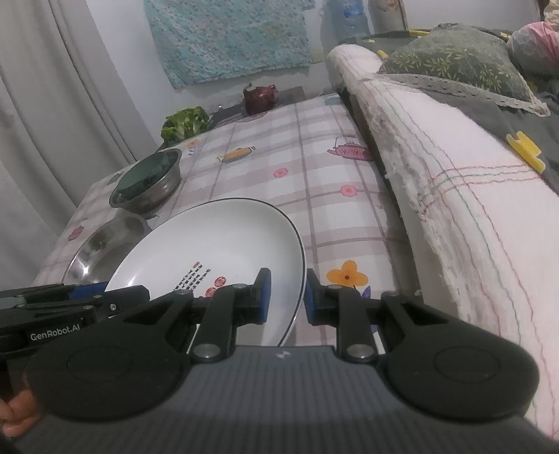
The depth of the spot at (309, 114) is 19.7 inches.
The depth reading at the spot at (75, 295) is 6.4 inches.
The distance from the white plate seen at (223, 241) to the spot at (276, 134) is 12.6 inches.
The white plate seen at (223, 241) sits 8.0 inches from the camera.
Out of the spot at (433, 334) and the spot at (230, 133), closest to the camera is the spot at (433, 334).
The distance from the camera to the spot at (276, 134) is 18.6 inches.
